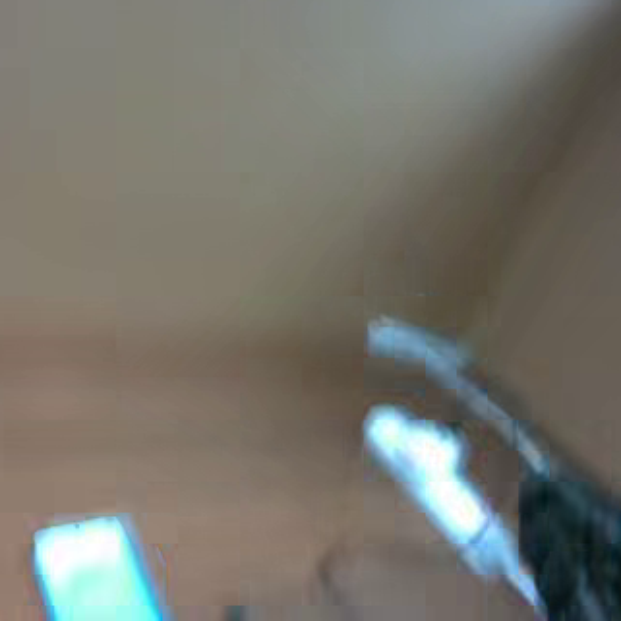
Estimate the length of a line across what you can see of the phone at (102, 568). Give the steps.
True size ≈ 8.0 cm
Opposite edges: (33, 568), (146, 568)
Size in pixels = 146 − 33 = 113 px
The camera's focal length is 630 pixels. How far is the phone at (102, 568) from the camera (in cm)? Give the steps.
Distance from the camera = focal length × true size / size in pixels = 630 × 8.0 / 113 = 44.6 cm
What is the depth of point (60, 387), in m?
0.599
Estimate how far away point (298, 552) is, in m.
0.532
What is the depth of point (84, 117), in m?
0.631
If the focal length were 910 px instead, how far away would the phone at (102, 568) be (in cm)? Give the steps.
Distance from the camera = focal length × true size / size in pixels = 910 × 8.0 / 113 = 64.4 cm
